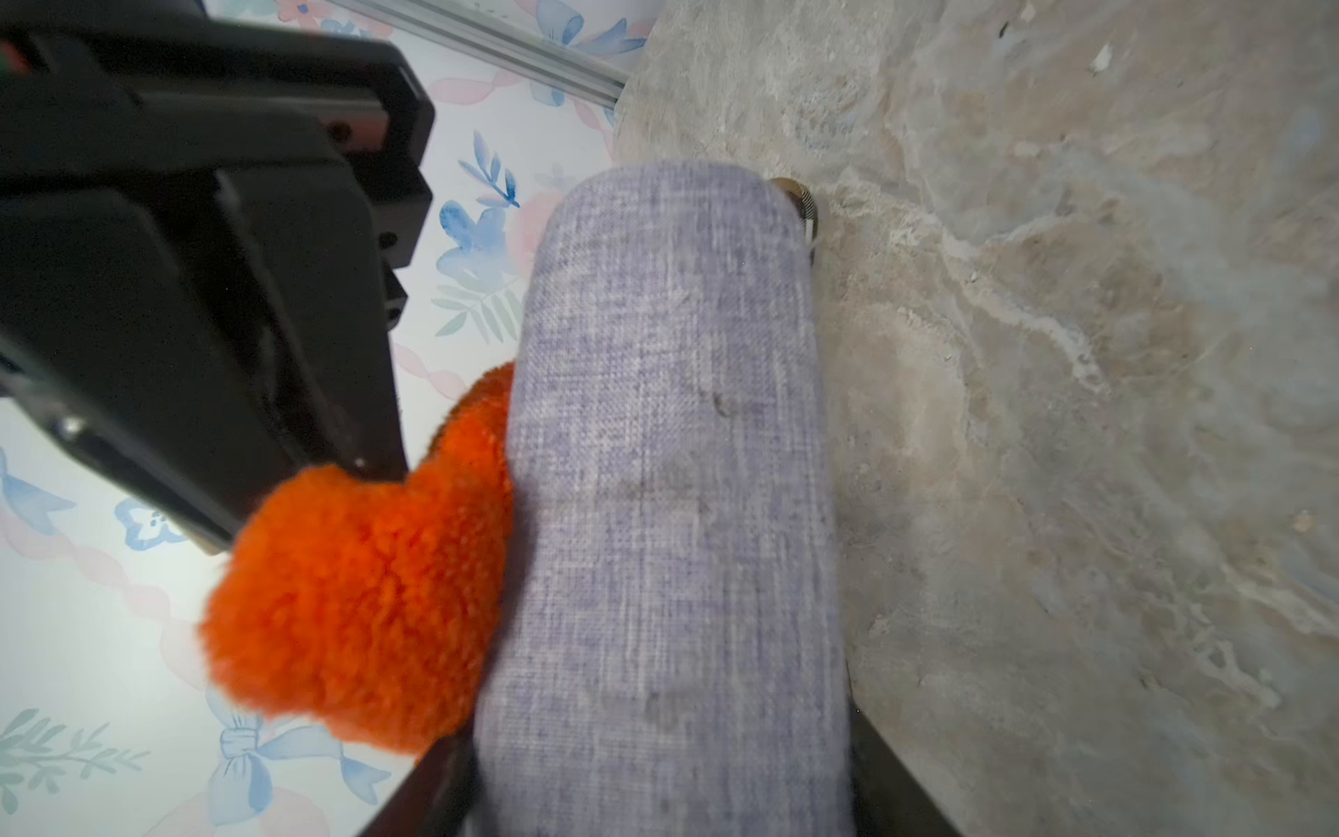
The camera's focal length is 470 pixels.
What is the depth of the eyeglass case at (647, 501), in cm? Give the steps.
Real size ≈ 5.3 cm
Edge pixels: (516, 506), (830, 496)
Apparent size = sqrt((830 - 516)^2 + (506 - 496)^2) = 314 px
Depth = focal length * real size / apparent size = 470 * 5.3 / 314 = 7.9 cm
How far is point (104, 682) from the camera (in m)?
0.435
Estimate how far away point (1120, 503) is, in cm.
15.6
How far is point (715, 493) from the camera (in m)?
0.075
